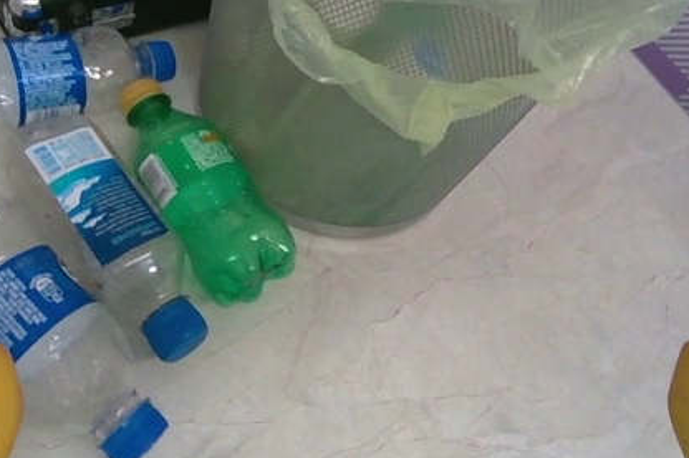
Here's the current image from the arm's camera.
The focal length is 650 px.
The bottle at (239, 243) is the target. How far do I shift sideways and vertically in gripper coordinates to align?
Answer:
Move the gripper 5.7 centimetres left and 14.8 centimetres down.
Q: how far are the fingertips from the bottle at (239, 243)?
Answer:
Distance is 28.8 centimetres.
